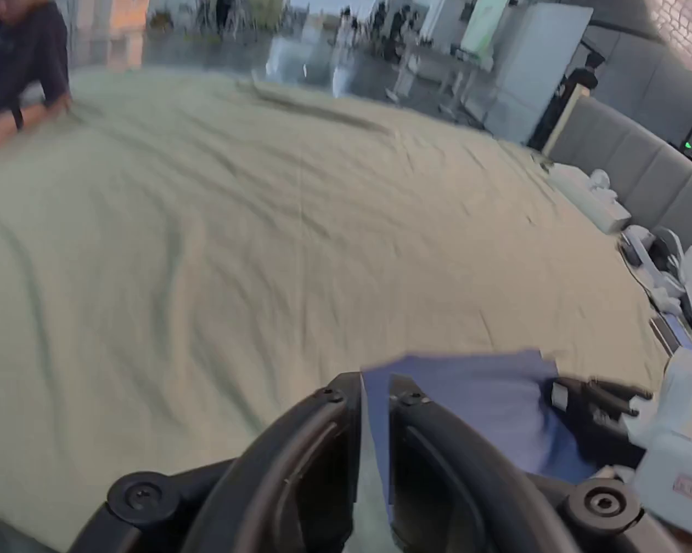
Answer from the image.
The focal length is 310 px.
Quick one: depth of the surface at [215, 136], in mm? Roughly 494 millimeters.
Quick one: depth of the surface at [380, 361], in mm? Roughly 277 millimeters.
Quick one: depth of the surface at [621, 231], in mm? Roughly 765 millimeters.
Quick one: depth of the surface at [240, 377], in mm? Roughly 235 millimeters.
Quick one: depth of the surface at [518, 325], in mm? Roughly 354 millimeters.
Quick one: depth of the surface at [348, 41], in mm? Roughly 5216 millimeters.
